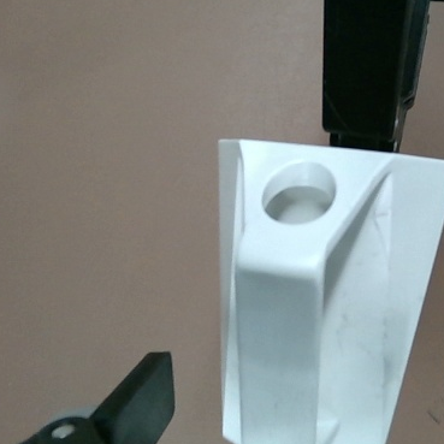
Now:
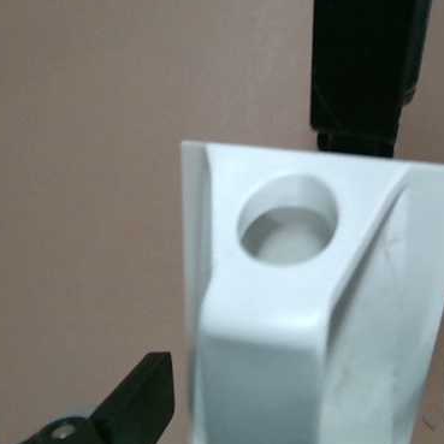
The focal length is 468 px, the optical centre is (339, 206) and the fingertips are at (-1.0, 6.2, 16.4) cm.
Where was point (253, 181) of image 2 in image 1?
[274, 166]
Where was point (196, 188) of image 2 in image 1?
[231, 175]
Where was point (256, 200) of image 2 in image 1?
[276, 181]
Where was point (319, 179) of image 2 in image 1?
[323, 165]
